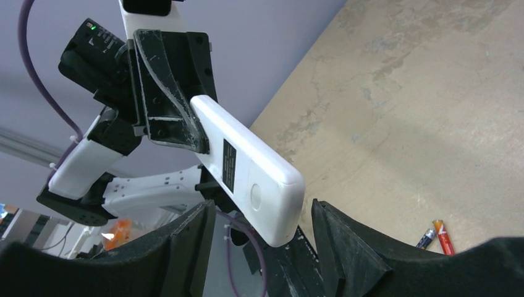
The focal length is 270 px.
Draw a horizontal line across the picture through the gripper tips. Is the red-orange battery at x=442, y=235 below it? Yes.
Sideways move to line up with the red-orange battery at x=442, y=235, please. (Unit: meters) Roughly 0.202 meters to the right for the red-orange battery at x=442, y=235.
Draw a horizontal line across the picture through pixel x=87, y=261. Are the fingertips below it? No.
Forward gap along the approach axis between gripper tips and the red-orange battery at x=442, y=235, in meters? Approximately 0.055 meters.
